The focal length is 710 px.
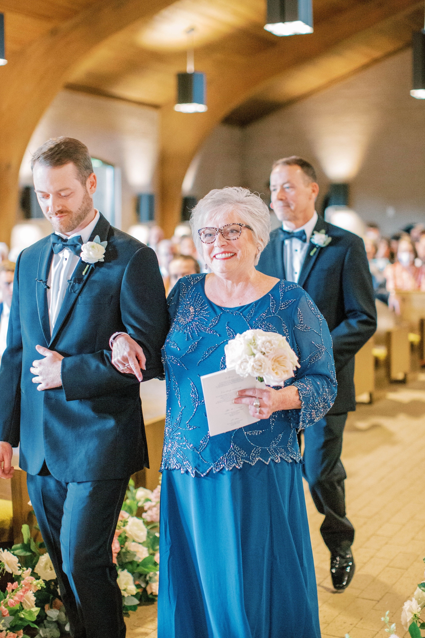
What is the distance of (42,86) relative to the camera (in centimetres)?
984

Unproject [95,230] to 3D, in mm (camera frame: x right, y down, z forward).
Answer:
(-359, -273, 2179)

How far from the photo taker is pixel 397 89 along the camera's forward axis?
14960mm

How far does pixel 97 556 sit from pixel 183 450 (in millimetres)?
414

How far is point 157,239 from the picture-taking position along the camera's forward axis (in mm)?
10365

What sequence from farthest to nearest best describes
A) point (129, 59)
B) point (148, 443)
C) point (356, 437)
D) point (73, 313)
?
point (129, 59), point (356, 437), point (148, 443), point (73, 313)

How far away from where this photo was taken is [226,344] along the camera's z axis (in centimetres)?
202

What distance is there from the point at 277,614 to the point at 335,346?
1.23m

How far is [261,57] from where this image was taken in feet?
41.0

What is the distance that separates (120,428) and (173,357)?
0.87 feet

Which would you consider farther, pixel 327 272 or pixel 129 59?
pixel 129 59

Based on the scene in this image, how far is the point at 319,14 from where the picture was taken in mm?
12072

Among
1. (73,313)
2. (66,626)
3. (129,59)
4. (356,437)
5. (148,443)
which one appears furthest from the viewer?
(129,59)

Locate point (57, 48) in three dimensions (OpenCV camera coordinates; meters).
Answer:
(-2.12, -3.71, 9.70)

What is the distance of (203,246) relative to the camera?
2.14m

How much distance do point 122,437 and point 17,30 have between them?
882 cm

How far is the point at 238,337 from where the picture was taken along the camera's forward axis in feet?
6.14

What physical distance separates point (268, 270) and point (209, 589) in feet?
5.38

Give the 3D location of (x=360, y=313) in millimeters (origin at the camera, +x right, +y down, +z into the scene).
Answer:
(648, -23, 3106)

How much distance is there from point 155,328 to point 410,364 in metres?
7.42

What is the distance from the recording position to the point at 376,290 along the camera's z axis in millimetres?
9633

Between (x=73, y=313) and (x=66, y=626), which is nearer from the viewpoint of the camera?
(x=73, y=313)

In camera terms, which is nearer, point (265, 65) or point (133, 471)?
point (133, 471)
